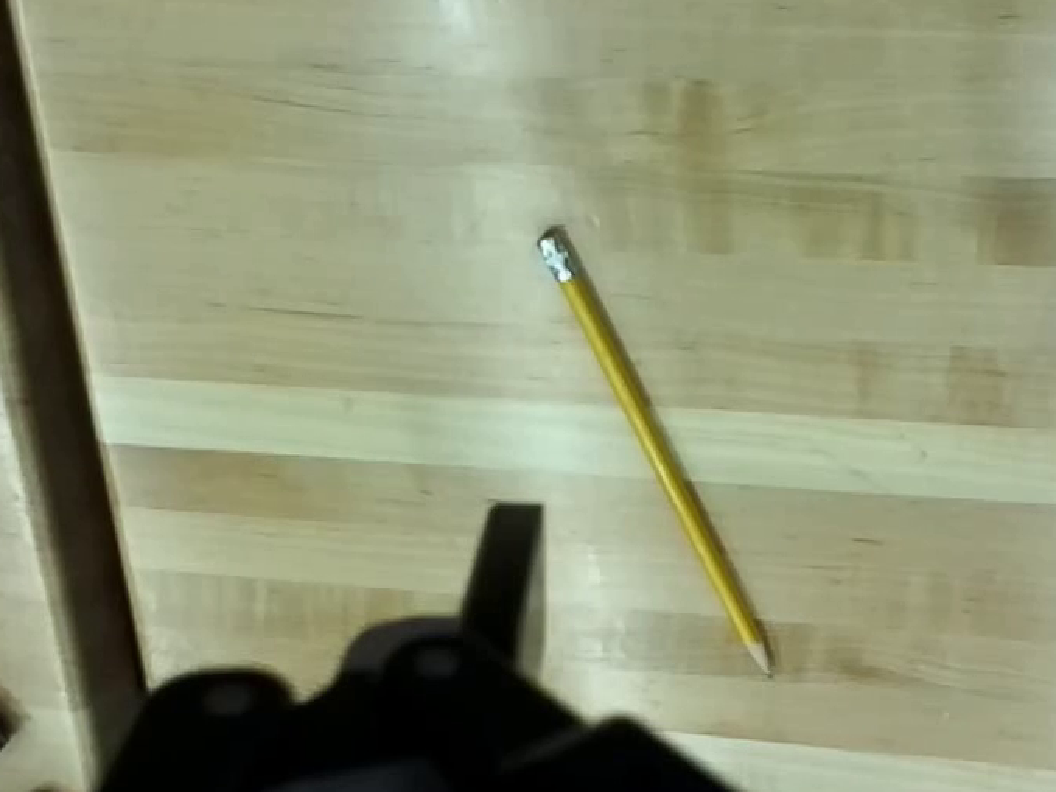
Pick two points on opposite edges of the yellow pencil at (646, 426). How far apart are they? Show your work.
True size ≈ 17.5 cm
Edges: (545, 230), (772, 672)
Size in pixels = sqrt((772 - 545)^2 + (672 - 230)^2) = 497 px
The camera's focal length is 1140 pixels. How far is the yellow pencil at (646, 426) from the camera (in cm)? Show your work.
Depth = focal length * true size / size in pixels = 1140 * 17.5 / 497 = 40.1 cm
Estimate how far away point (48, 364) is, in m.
0.42
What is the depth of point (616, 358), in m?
0.37
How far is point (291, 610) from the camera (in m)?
0.43
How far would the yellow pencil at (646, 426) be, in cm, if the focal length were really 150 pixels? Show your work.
Depth = focal length * true size / size in pixels = 150 * 17.5 / 497 = 5.3 cm
